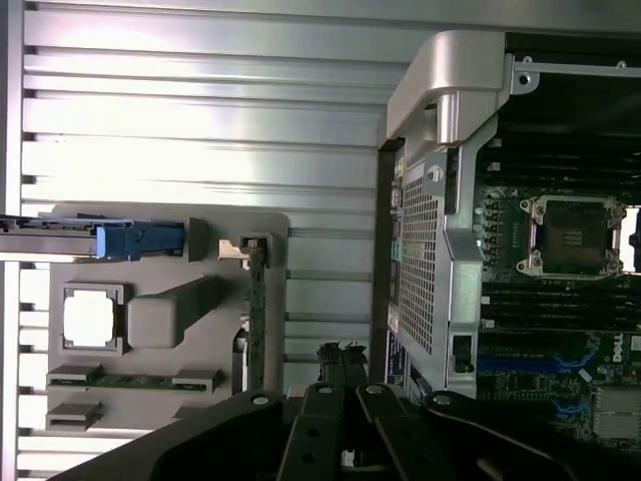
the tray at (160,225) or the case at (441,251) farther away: the tray
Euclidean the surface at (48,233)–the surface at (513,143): 36 centimeters
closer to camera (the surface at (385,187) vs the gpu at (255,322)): the gpu at (255,322)
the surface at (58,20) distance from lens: 37 centimeters
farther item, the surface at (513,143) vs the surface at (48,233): the surface at (513,143)
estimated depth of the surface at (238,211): 37 centimeters
